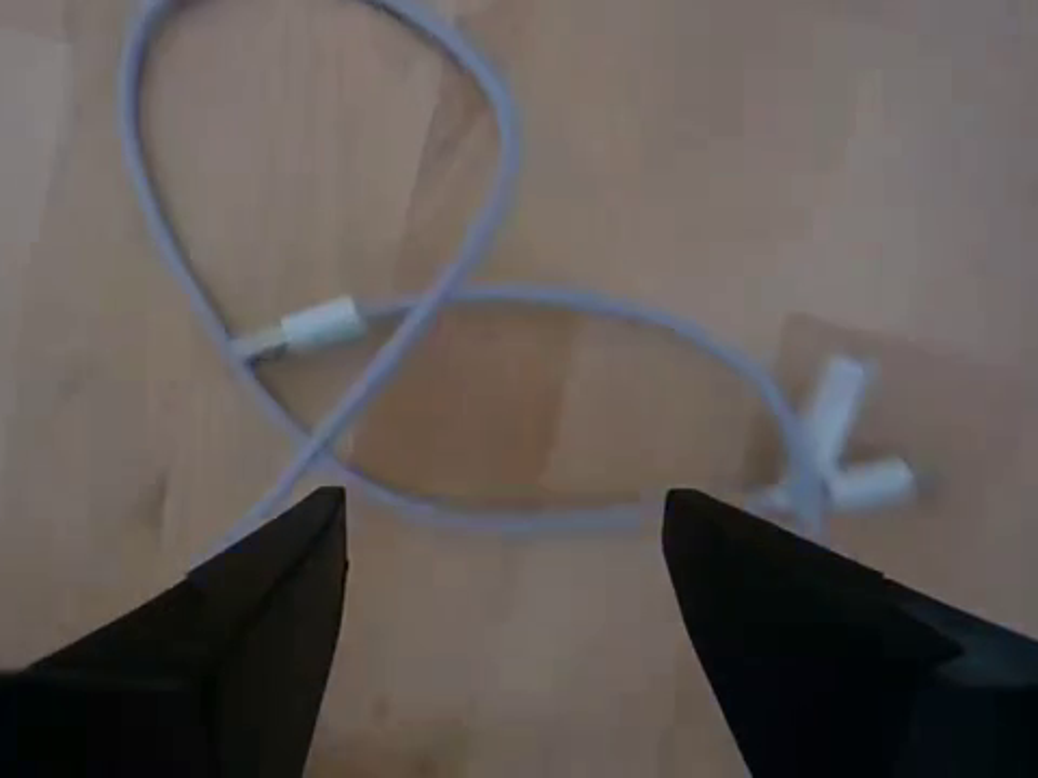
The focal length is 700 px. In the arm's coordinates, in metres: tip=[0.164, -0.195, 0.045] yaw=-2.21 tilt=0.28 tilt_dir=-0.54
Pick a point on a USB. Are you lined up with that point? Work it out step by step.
USB: pixel (323, 325)
Where the gripper would land: (489, 463)
Error right in the image ≈ -0.037 m
Error up in the image ≈ 0.033 m
Image right, in the arm's axes = (cos(yaw), sin(yaw)) = (cos(-2.21), sin(-2.21)) = (-0.597, -0.803)
Image up, in the arm's axes = (-sin(yaw), cos(yaw)) = (0.803, -0.597)
Move = error right × image right + error up × image up = -0.037 × (-0.597, -0.803) + 0.033 × (0.803, -0.597) = (0.049, 0.010) m
New position = tip + move = (0.164, -0.195) + (0.049, 0.010) = (0.213, -0.185) m
Distance to move = √(0.049² + 0.010²) = 0.050 m
Lined up (within 0.02 m)? 0.050 ≥ 0.02, so no
